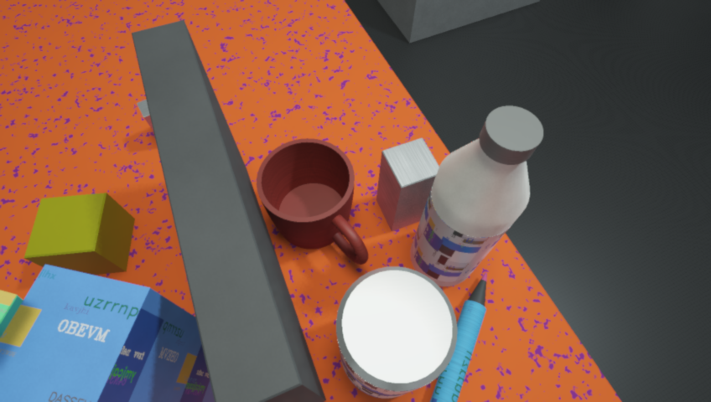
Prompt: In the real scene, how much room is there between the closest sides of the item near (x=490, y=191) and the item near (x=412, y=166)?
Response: Approximately 1 cm.

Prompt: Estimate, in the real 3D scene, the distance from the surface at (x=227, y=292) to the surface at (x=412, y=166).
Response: Approximately 19 cm.

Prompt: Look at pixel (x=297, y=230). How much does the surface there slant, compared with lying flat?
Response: Approximately 87°.

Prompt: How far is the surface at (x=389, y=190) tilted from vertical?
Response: Approximately 0°.

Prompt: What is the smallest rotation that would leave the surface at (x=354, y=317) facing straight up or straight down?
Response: Approximately 0°.

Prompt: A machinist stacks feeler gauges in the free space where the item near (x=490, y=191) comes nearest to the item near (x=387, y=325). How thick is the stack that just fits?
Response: Approximately 4 cm.

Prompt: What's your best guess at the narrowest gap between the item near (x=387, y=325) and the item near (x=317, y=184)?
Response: Approximately 3 cm.

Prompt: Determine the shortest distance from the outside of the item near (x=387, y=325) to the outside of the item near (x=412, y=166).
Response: Approximately 7 cm.

